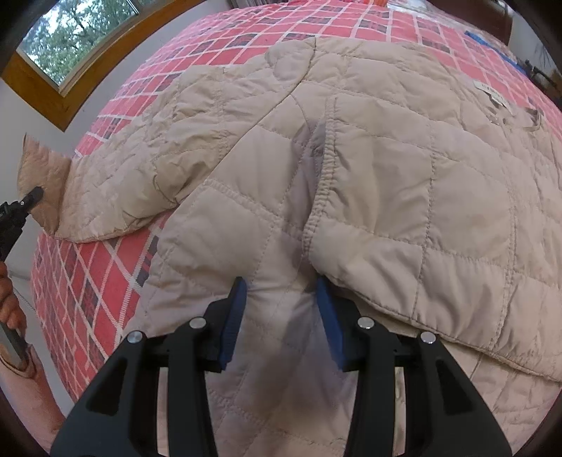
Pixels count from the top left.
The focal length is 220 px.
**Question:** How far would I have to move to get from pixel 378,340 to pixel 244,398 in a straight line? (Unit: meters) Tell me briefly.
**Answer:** Looks like 0.089 m.

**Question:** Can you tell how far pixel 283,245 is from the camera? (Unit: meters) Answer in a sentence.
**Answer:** I'd say 0.112 m.

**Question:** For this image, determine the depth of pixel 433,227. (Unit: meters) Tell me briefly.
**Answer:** 0.076 m from the camera.

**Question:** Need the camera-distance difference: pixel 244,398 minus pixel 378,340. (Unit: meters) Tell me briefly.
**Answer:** Roughly 0.036 m farther from the camera.

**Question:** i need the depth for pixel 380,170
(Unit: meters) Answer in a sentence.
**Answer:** It's about 0.086 m away.

